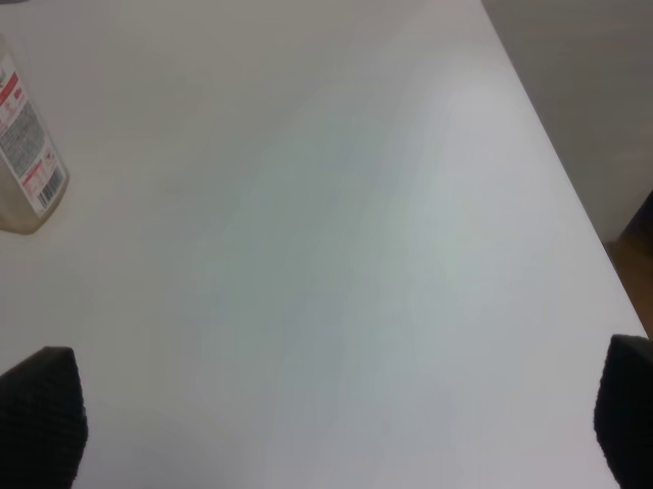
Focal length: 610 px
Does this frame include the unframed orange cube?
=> No
Can you measure the point at 511,432 to the point at 618,70, in cm?
=> Just about 76.5 cm.
If I'm looking through this camera, how far away is the bottle, in cm?
=> Looks like 38.6 cm.
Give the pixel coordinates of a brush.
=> The camera can't see the brush from here.
